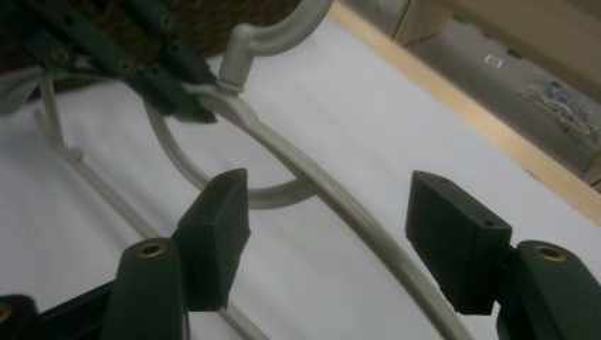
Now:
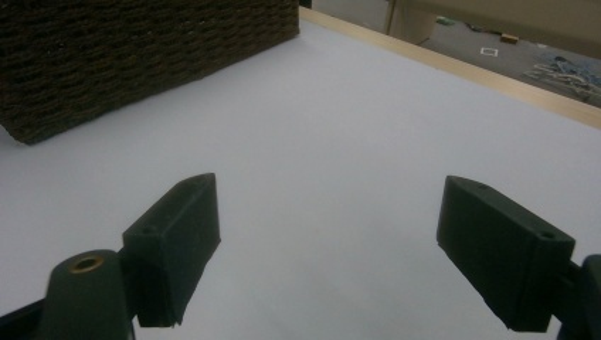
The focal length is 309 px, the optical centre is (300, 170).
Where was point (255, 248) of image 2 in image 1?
hidden
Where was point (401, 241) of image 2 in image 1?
[359, 281]
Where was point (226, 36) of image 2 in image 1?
[233, 22]
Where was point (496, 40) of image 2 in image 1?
[504, 50]
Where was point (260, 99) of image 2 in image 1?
[256, 100]
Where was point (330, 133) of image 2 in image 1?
[318, 154]
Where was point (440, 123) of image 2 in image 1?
[422, 163]
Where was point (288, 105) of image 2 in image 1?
[282, 113]
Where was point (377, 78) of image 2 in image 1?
[375, 99]
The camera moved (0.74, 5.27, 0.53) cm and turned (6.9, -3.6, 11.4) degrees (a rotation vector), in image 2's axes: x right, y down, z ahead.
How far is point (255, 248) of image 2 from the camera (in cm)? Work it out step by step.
Same point in image 1: hidden, so can't triangulate
Estimated depth ≈ 21.7 cm
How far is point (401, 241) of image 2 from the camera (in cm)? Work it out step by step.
Same point in image 1: (359, 281)
Lens distortion: small
Corrected for the turn = (359, 281) rotated by (-6.9, 3.6, -11.4) degrees = (409, 310)
Disparity in y = 310 - 241 = 69 px
Pixels from centre = 310 - 170 = 140 px
Depth = (focal length · move down - pixels from centre · move ahead) / disparity = (309 · 5.27 - 140 · 0.53) / 69 = (1628.43 - 74.2) / 69 = 1554.23 / 69 = 22.5 cm
